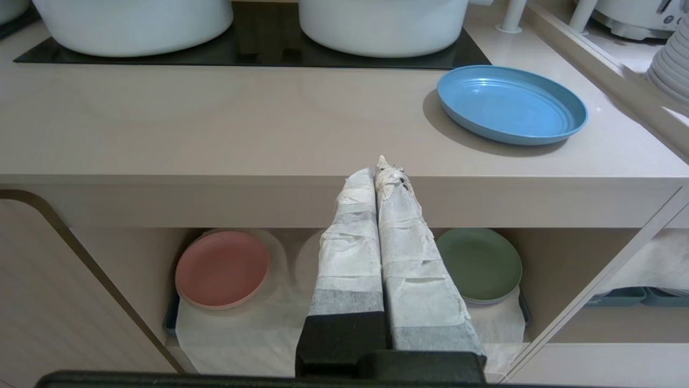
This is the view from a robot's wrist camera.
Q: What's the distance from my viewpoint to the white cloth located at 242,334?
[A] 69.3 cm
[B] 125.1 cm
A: A
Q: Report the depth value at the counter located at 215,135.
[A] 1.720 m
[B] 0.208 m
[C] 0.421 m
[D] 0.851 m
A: C
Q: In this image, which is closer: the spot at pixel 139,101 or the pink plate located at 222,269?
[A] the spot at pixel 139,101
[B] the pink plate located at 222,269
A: A
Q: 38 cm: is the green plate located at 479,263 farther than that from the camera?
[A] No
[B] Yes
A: B
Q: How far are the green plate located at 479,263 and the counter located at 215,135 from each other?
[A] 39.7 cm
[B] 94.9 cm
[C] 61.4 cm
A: C
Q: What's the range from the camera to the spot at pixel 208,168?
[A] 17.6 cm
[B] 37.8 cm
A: B
